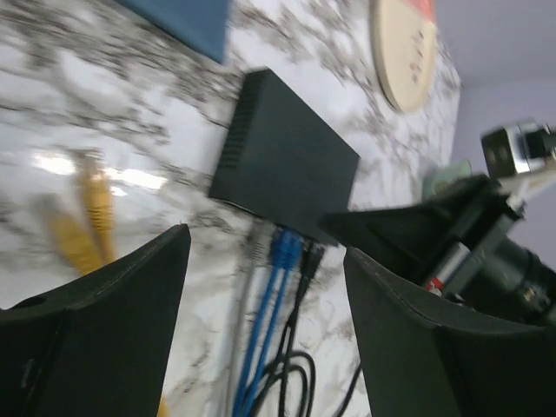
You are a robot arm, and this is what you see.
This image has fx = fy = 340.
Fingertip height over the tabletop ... 0.095 m
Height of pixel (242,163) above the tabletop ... 0.025 m
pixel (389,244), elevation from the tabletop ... 0.098 m
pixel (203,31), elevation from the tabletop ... 0.016 m
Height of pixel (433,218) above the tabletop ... 0.122 m
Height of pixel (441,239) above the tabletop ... 0.131 m
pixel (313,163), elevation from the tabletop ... 0.025 m
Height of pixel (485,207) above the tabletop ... 0.153 m
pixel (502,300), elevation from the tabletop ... 0.170 m
